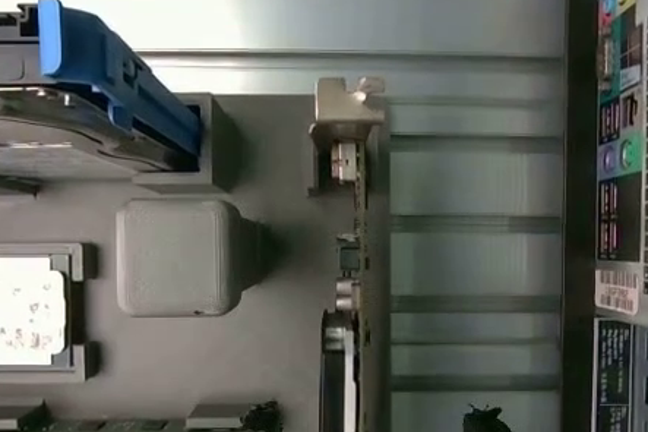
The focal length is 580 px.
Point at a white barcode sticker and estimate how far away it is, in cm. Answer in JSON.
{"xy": [615, 287], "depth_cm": 25.3}
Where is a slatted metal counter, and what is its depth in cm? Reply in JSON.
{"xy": [461, 13], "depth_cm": 28.2}
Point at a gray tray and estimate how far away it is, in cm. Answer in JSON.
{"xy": [277, 365], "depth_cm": 28.1}
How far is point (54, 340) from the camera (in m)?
0.26
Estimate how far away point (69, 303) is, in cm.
26.5
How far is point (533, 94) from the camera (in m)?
0.28
